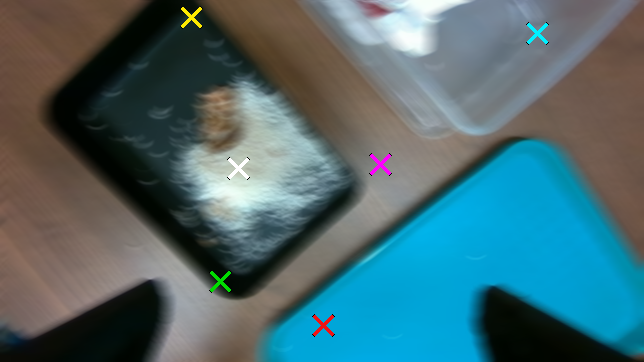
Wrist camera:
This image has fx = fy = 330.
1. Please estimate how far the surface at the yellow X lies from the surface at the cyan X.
Approx. 14.5 inches.
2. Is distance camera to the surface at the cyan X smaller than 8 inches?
No.
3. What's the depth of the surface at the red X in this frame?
Approx. 14.9 inches.
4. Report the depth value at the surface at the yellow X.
Approx. 13.2 inches.
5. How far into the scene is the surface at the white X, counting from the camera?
Approx. 13.9 inches.
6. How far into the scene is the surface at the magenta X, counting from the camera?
Approx. 14.3 inches.
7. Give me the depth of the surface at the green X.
Approx. 14.3 inches.
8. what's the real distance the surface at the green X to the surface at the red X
Approx. 5.1 inches.
